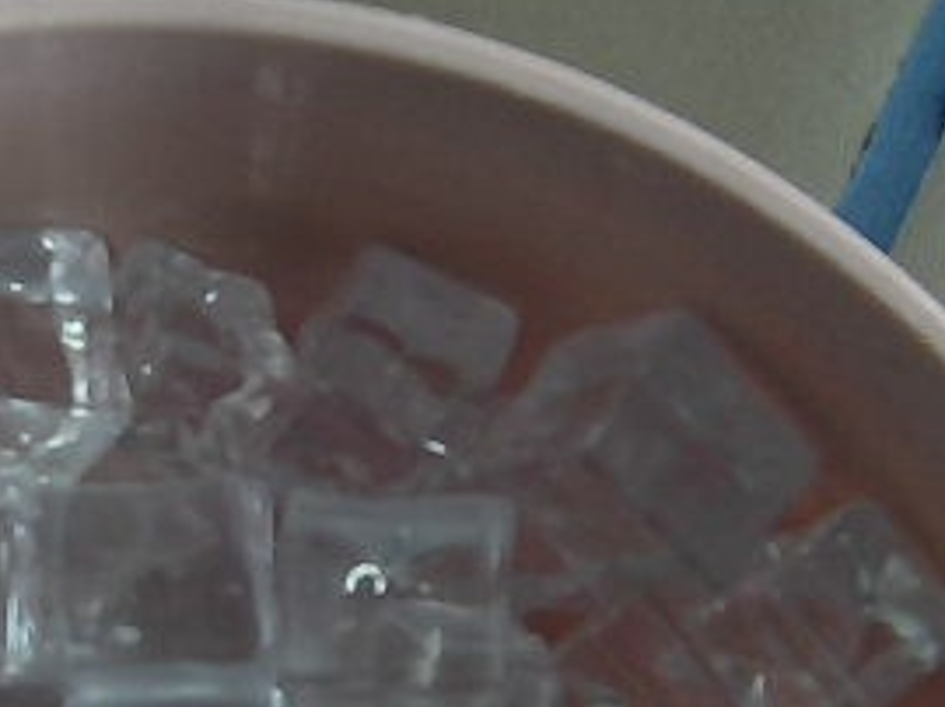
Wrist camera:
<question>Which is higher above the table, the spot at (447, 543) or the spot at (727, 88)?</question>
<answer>The spot at (447, 543).</answer>
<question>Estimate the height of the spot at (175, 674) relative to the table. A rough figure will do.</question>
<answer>0.06 metres.</answer>
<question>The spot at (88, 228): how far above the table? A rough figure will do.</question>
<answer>0.05 metres.</answer>
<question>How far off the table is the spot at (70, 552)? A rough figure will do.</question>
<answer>0.06 metres.</answer>
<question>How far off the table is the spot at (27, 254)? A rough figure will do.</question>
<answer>0.05 metres.</answer>
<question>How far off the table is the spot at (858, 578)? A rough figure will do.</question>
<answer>0.07 metres.</answer>
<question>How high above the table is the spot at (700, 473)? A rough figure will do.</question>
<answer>0.06 metres.</answer>
